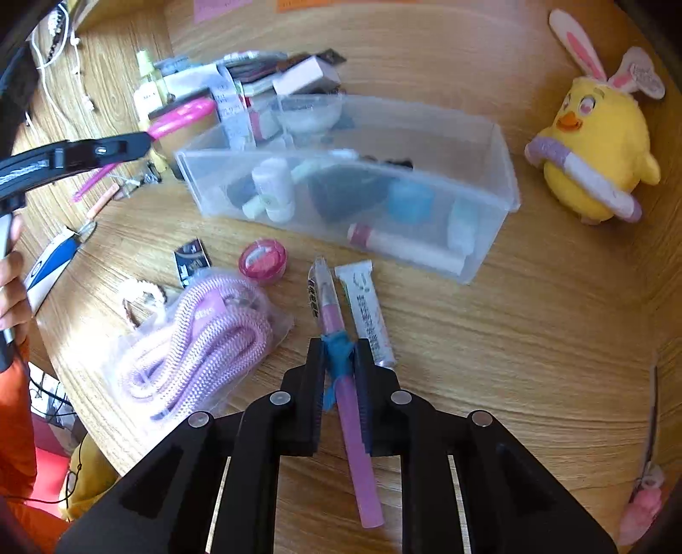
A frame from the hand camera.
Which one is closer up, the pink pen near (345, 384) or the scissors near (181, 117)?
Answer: The pink pen.
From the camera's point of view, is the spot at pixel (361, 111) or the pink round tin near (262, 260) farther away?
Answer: The spot at pixel (361, 111).
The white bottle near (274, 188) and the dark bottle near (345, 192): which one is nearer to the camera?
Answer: The dark bottle.
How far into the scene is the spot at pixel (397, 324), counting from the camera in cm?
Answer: Approx. 15.4 cm.
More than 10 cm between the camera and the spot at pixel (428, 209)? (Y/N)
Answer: Y.
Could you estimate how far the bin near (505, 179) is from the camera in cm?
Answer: Approx. 12.4 cm.
